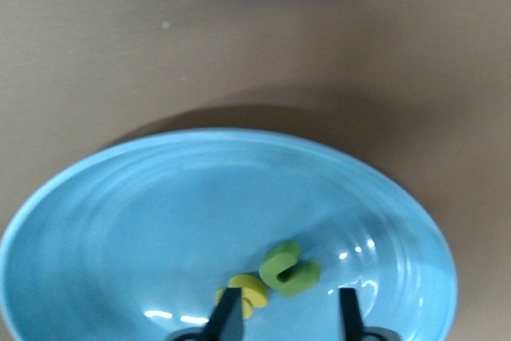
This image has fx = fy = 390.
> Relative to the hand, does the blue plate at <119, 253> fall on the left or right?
From what I can see, left.
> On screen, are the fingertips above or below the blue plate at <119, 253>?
The fingertips appear below the blue plate at <119, 253> in the picture.
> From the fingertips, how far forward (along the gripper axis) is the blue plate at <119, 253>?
About 0.4 inches along the axis.
